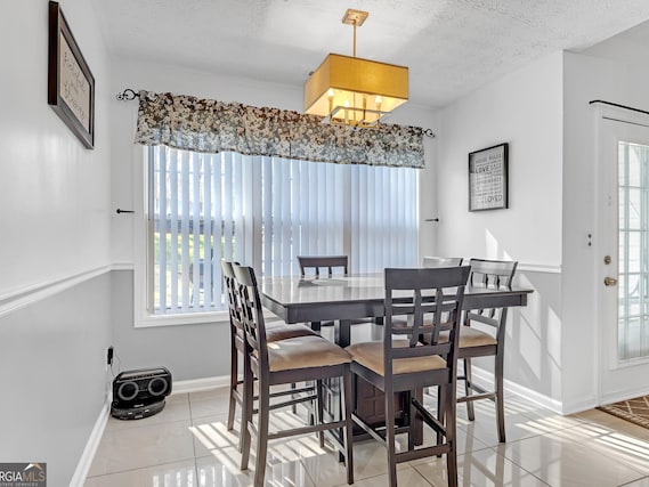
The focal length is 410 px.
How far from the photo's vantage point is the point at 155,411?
2.80 m

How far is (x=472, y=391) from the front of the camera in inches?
121

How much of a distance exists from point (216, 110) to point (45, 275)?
2230mm

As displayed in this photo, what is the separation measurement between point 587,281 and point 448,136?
1.88m

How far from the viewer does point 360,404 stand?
2.29 metres

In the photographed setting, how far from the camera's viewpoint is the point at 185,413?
9.29 ft

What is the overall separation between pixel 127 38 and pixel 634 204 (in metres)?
3.93

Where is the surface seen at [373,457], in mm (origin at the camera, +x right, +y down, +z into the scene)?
(267, 1158, 2191)

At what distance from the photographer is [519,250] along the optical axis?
125 inches

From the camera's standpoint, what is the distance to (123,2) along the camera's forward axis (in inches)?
95.3

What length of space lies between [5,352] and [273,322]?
8.37 ft

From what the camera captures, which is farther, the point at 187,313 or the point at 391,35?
the point at 187,313

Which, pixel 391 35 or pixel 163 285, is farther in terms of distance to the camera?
pixel 163 285

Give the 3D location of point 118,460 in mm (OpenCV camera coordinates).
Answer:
(-1100, 1157, 2215)

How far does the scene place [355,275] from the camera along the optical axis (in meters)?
3.13

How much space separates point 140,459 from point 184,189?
194 centimetres

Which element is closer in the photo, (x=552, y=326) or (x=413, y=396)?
(x=413, y=396)

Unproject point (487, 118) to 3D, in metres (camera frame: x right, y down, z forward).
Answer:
(1.43, -1.10, 3.53)

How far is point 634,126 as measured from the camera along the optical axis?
9.99 feet

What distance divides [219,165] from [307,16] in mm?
1409

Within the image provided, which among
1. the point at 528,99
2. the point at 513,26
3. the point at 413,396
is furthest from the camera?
the point at 528,99

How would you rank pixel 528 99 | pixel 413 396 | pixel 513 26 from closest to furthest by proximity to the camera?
pixel 413 396, pixel 513 26, pixel 528 99

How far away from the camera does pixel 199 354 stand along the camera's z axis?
3.32m
